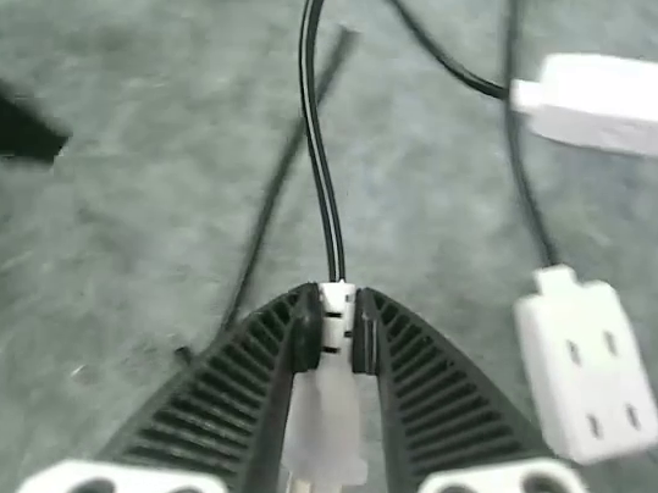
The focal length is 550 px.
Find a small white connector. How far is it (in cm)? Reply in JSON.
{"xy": [598, 413], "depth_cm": 16.2}
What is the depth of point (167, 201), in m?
0.184
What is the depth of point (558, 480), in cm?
7.5
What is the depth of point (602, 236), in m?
0.194
